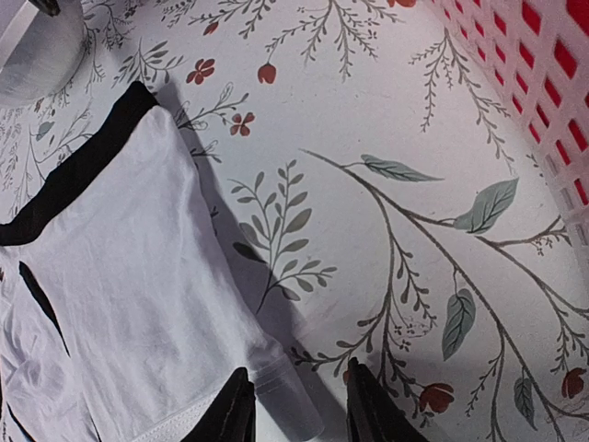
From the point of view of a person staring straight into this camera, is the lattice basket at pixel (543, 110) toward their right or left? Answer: left
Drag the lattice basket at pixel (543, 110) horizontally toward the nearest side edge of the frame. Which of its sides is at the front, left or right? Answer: right
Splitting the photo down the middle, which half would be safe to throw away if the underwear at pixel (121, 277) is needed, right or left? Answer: right
